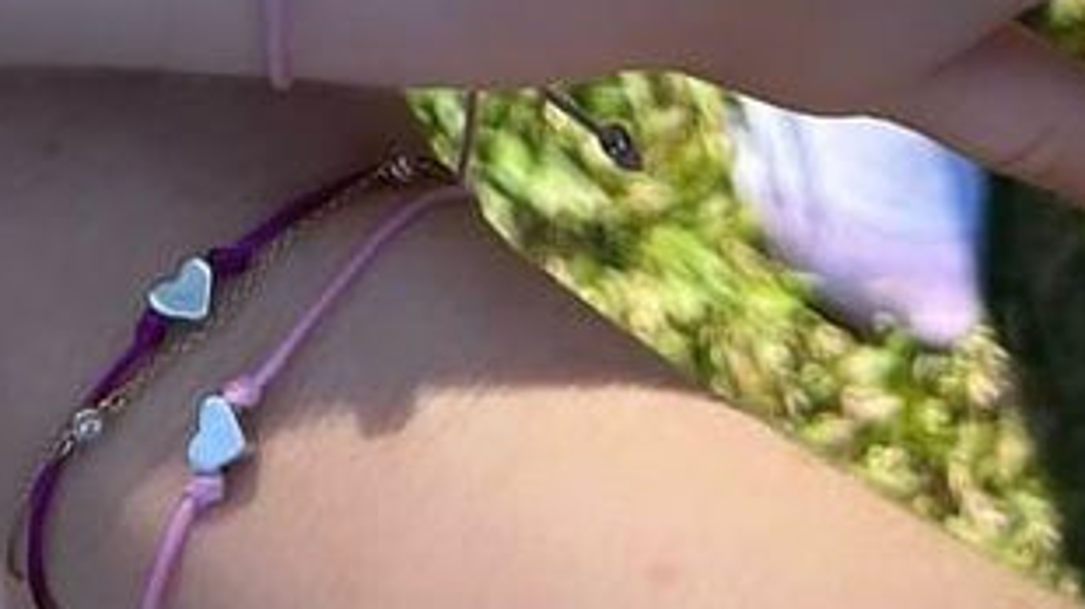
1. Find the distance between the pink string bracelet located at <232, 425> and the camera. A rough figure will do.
40 cm
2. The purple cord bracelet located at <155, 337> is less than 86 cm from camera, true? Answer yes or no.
Yes
